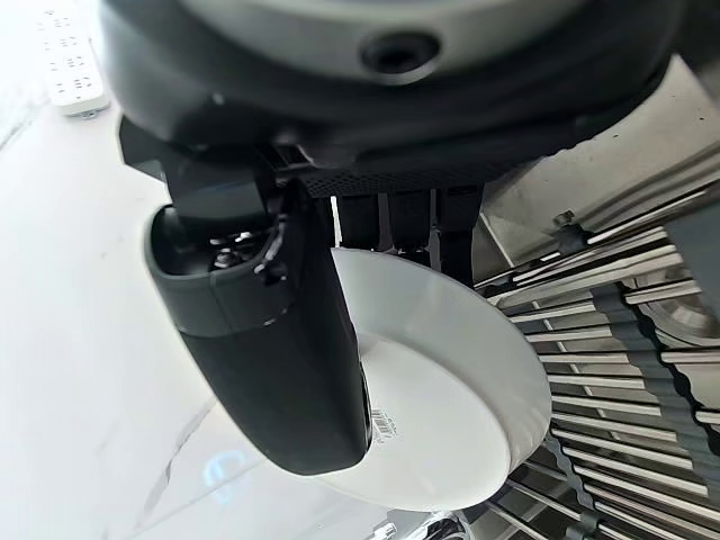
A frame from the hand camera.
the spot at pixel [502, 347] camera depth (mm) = 135
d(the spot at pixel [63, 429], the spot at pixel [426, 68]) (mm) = 536
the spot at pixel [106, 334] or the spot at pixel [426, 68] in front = spot at pixel [426, 68]
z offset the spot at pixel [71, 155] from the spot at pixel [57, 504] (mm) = 90
